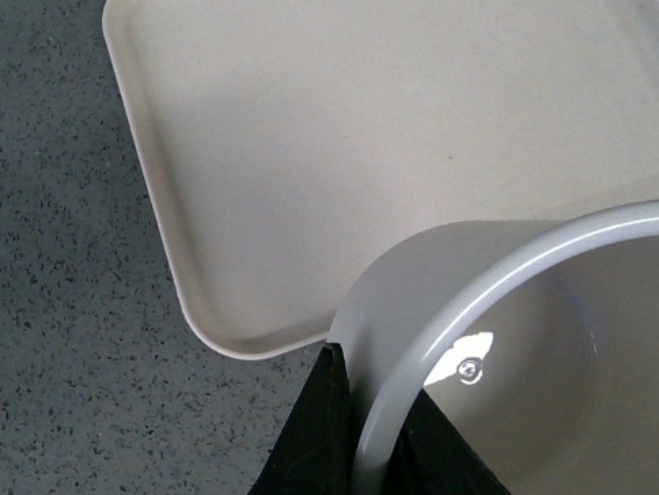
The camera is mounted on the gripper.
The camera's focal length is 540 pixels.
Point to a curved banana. This photo doesn't show any curved banana.
Locate a plate and estimate the distance from the camera (inches). (x=413, y=91), 11.6 in
